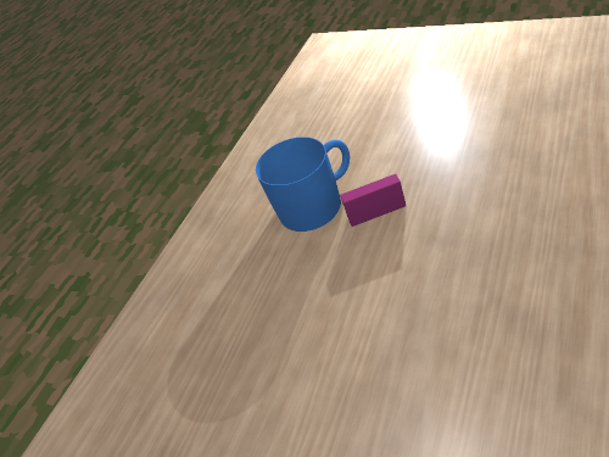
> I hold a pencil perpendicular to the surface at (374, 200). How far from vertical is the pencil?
90°.
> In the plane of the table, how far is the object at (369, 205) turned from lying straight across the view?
13°.
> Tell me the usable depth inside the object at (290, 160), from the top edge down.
8cm.
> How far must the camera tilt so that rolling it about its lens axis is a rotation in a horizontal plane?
48°.
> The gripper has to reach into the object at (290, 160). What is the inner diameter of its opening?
9cm.
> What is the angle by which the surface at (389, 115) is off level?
0°.
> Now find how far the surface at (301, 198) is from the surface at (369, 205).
8cm.
